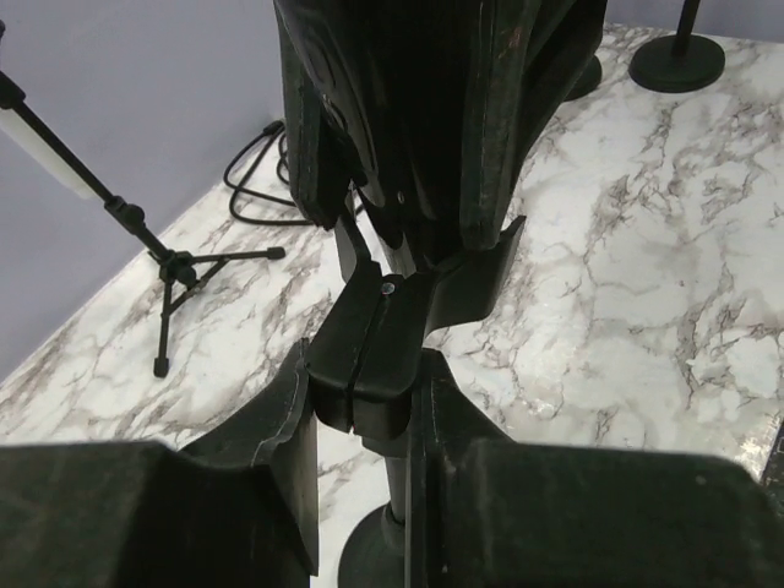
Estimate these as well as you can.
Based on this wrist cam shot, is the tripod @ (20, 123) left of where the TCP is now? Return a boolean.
true
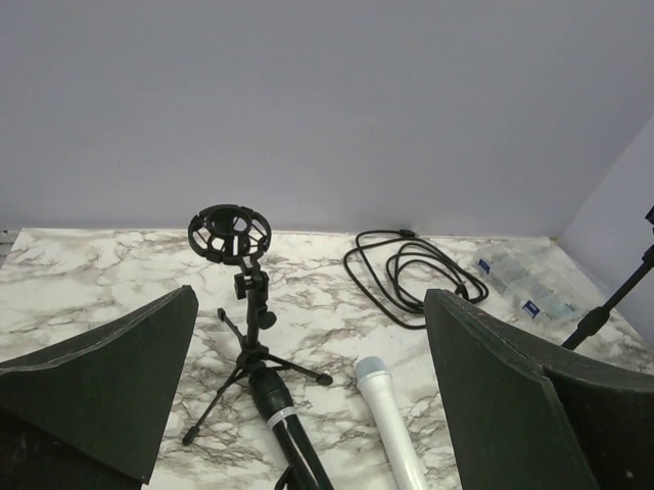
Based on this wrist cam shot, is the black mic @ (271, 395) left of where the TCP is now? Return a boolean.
true
